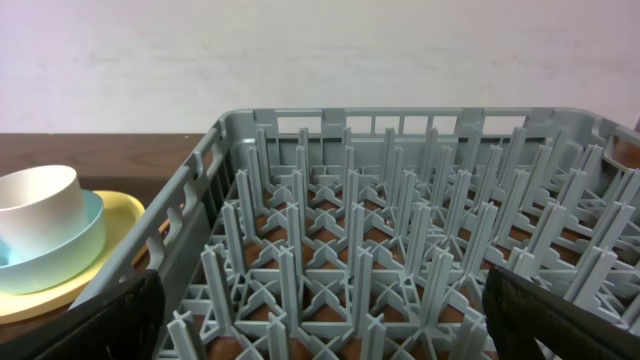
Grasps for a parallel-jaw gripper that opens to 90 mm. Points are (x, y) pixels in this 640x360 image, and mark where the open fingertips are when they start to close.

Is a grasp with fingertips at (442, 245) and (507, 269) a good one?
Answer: No

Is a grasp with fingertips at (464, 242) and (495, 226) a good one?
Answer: Yes

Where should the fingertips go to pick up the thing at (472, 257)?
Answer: [[459, 229], [503, 243]]

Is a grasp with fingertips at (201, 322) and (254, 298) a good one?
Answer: No

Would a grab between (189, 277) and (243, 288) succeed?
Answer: Yes

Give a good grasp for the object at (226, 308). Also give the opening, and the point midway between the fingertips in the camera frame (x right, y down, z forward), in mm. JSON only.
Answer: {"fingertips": [[192, 292], [241, 273]], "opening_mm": 36, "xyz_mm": [-72, 76, 236]}

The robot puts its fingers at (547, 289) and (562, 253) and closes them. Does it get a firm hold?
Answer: No

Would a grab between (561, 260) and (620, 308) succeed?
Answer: Yes

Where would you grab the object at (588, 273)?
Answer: [[557, 264], [617, 304]]

